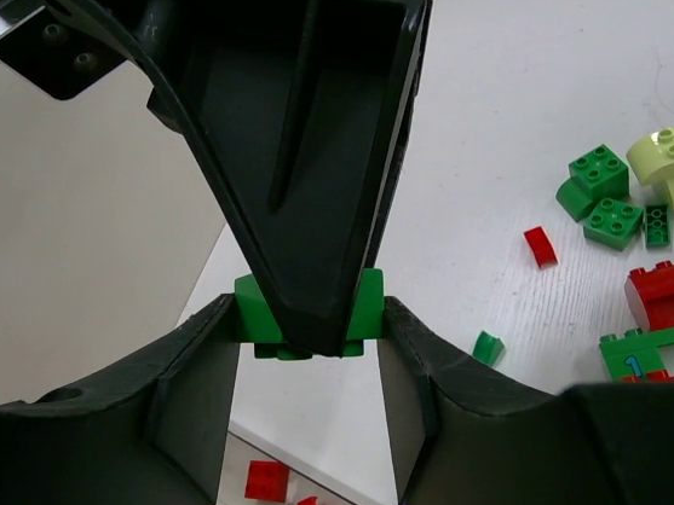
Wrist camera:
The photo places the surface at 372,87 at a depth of 10.9 cm.
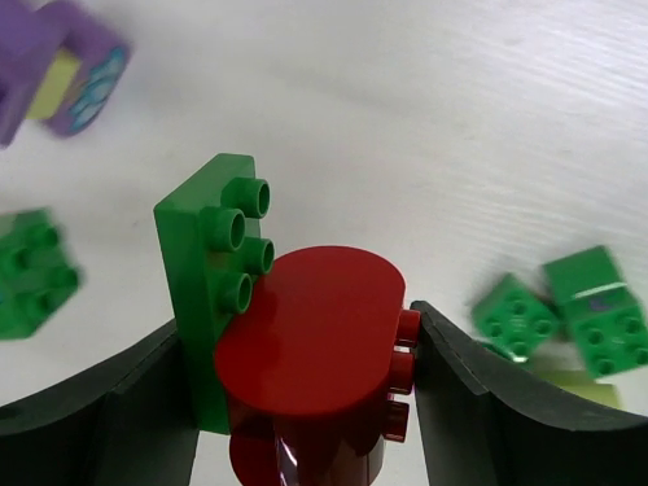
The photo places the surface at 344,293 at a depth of 13.0 cm.
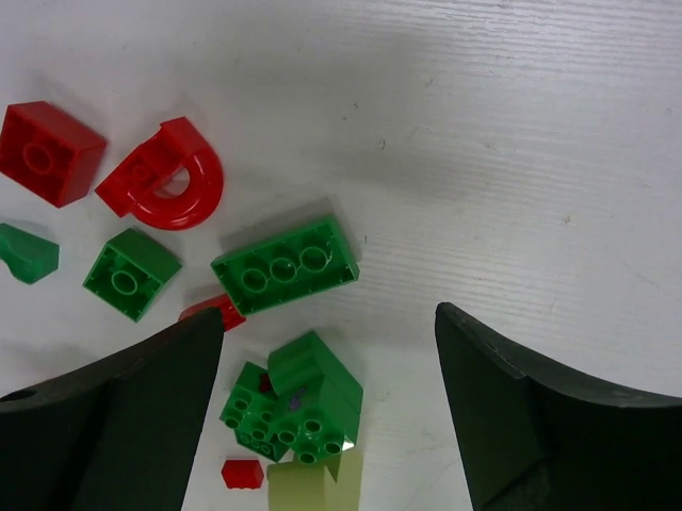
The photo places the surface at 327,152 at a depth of 18.2 cm.
